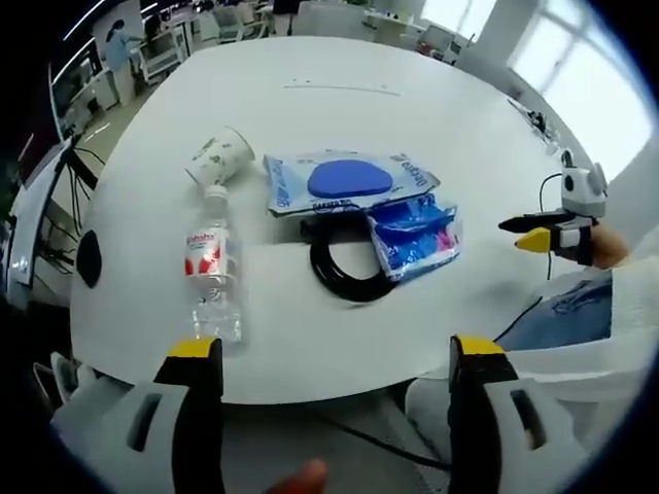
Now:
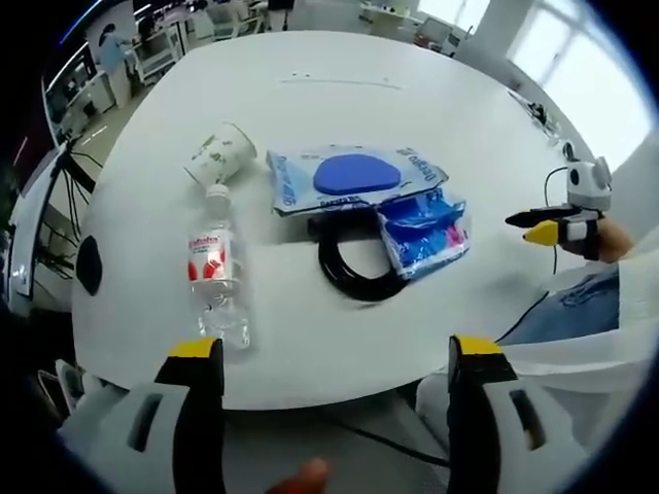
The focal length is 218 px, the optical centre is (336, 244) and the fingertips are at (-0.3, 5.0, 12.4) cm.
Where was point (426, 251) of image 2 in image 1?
[416, 254]
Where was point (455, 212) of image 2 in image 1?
[446, 217]
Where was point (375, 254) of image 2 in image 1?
[366, 256]
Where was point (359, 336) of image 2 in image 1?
[349, 335]
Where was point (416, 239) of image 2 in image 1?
[406, 242]
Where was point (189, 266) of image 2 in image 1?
[186, 261]
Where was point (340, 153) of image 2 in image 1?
[334, 159]
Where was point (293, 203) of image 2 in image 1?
[287, 205]
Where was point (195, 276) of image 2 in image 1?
[191, 271]
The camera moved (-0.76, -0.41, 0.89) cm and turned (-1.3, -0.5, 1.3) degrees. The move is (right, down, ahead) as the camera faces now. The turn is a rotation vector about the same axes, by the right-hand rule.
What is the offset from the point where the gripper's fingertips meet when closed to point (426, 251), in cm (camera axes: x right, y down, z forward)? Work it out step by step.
In image 1: (416, 254)
Lens distortion: small
Corrected for the turn = (416, 254) rotated by (1.3, 0.5, -1.3) degrees = (418, 247)
Disparity in x = 418 - 426 = -8 px, too small to triangulate
Depth by eye ≈ 24.4 cm
Right of the camera ≈ 10.8 cm
Down from the camera ≈ 0.9 cm
Offset = (right, down, depth) - fingertips = (10.8, 0.9, 24.4) - (-0.3, 5.0, 12.4) = (11.1, -4.1, 12.0) cm
Between the fingers? no
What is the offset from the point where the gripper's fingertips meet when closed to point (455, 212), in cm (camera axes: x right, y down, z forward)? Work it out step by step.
In image 1: (446, 217)
Lens distortion: too large to triangulate
Depth by eye ≈ 25.1 cm
Right of the camera ≈ 15.6 cm
Down from the camera ≈ -4.1 cm
Offset = (right, down, depth) - fingertips = (15.6, -4.1, 25.1) - (-0.3, 5.0, 12.4) = (15.9, -9.1, 12.7) cm
Between the fingers? no
